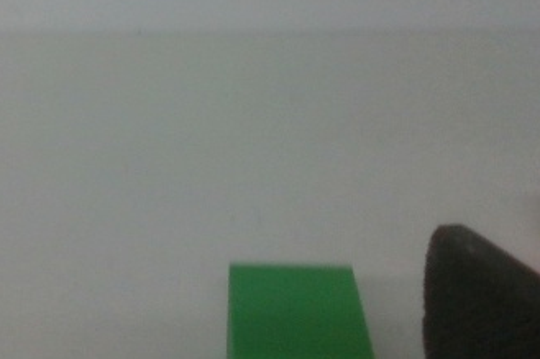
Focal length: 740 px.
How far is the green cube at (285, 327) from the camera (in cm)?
28.1
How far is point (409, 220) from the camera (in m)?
0.422
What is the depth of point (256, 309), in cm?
29.3
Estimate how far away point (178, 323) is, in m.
0.352
